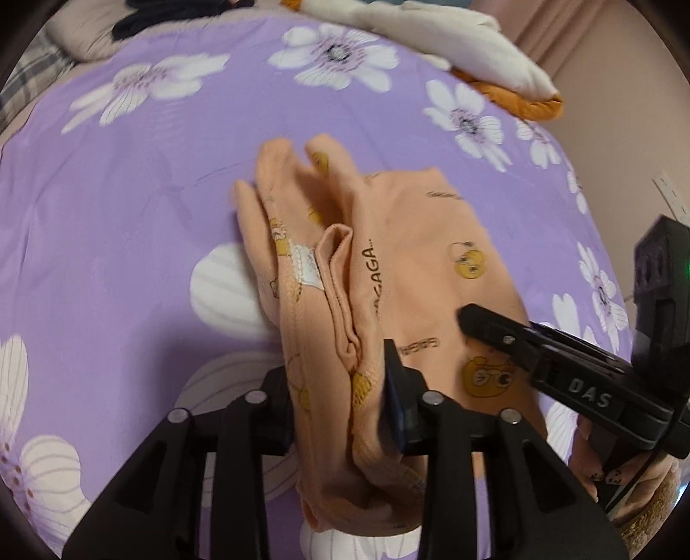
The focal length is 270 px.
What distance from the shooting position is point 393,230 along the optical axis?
0.573 ft

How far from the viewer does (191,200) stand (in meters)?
0.15

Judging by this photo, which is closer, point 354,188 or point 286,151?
point 354,188

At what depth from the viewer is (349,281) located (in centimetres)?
10.9

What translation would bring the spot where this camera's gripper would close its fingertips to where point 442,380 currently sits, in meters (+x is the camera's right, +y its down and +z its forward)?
(0.054, 0.020, 0.002)

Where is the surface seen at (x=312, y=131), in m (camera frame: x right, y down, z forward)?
(-0.034, -0.153, 0.238)

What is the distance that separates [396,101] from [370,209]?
35.5cm

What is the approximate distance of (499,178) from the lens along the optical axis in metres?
0.36

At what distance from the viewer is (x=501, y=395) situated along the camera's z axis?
0.400 feet

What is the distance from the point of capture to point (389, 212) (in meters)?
0.18

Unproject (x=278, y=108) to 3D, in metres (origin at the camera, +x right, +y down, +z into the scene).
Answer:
(-0.076, -0.193, 0.244)

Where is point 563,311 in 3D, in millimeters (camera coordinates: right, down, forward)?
(285, 40, 259)

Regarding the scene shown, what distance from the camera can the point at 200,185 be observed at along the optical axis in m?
0.16

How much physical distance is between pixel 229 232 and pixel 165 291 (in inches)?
2.19

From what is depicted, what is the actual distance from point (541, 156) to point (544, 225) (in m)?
0.34

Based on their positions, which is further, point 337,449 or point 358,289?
point 358,289

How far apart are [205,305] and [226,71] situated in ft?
1.14

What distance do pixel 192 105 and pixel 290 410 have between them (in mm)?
305

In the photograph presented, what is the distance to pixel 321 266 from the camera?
112 mm

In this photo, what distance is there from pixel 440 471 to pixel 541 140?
0.82 meters

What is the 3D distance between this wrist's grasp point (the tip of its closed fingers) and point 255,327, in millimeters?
49

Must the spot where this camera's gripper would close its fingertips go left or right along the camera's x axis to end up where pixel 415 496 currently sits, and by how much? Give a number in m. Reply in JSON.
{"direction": "right", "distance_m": 0.027}

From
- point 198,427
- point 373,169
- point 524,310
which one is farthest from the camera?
point 373,169

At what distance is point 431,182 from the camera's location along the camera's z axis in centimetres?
19.6

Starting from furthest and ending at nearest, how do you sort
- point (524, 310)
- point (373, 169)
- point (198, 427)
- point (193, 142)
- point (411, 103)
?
point (411, 103) → point (373, 169) → point (193, 142) → point (524, 310) → point (198, 427)

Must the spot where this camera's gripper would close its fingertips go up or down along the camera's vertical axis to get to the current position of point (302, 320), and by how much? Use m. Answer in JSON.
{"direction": "up", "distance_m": 0.020}

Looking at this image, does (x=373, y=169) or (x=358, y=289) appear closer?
(x=358, y=289)
